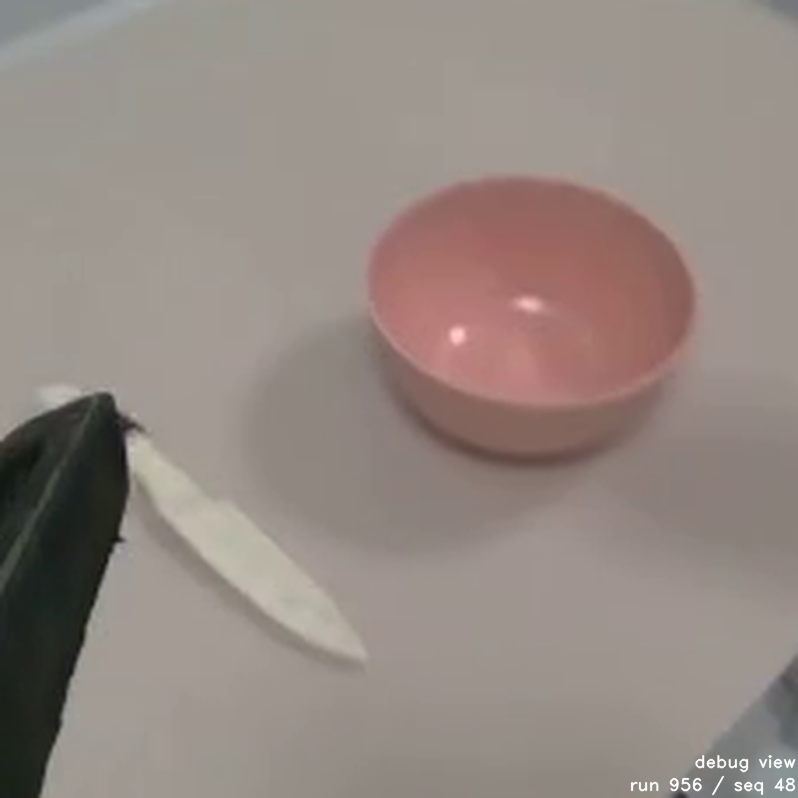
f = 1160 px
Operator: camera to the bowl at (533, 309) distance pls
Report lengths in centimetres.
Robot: ~57.1cm
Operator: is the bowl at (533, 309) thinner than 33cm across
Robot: yes
